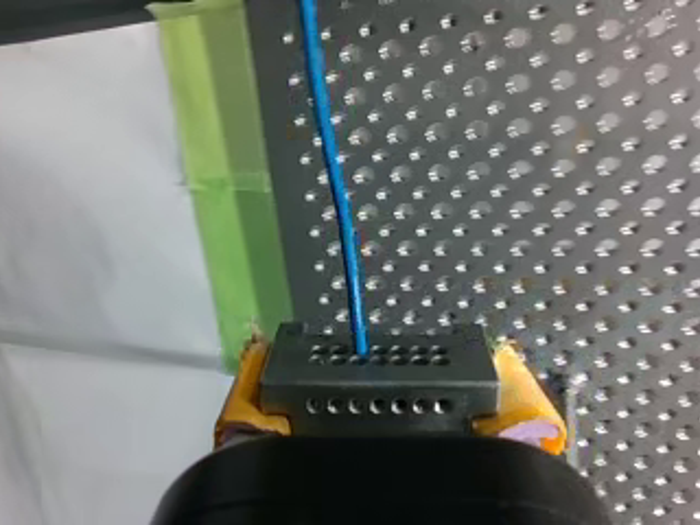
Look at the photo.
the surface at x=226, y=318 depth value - 16 inches.
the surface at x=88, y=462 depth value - 19 inches.
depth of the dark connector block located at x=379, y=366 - 5 inches.
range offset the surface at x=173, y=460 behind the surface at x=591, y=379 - 5 inches.
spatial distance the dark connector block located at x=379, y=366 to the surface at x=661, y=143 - 9 inches.
